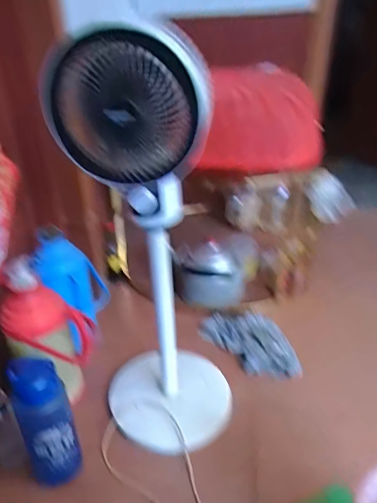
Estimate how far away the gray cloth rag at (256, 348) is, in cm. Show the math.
Opposite edges: (215, 312), (295, 377)
Physical size ~ 30.6 cm
Size in the image = sqrt((295 - 215)**2 + (377 - 312)**2) = 103 px
Focal length ~ 420 px
Distance = focal length * physical size / size in the image = 420 * 30.6 / 103 = 124.8 cm
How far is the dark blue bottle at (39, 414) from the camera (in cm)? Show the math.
Opposite edges: (25, 357), (63, 484)
Physical size ~ 27.2 cm
Size in the image = sqrt((63 - 25)**2 + (484 - 357)**2) = 133 px
Distance = focal length * physical size / size in the image = 420 * 27.2 / 133 = 85.9 cm
